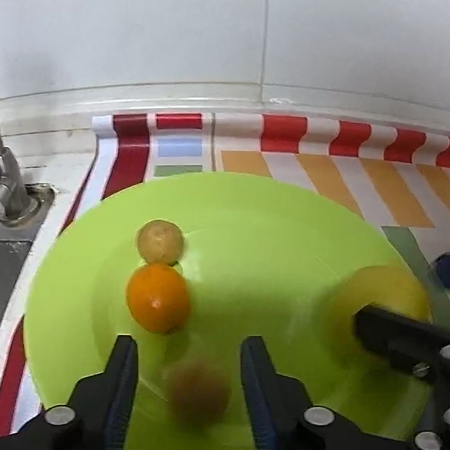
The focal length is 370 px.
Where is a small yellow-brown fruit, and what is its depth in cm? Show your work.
Pixel: (160, 240)
Opposite edges: (136, 240), (185, 244)
Span in the image = sqrt((185 - 136)**2 + (244 - 240)**2) = 49 px
Real span ~ 2.8 cm
Distance = focal length * real span / span in the image = 370 * 2.8 / 49 = 21.1 cm
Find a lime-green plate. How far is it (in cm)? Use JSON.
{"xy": [255, 228], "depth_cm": 24.9}
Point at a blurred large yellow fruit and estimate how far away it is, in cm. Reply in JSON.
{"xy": [382, 298], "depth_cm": 14.3}
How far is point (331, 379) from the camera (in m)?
0.168
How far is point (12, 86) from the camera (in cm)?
31.8
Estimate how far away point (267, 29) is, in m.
0.285
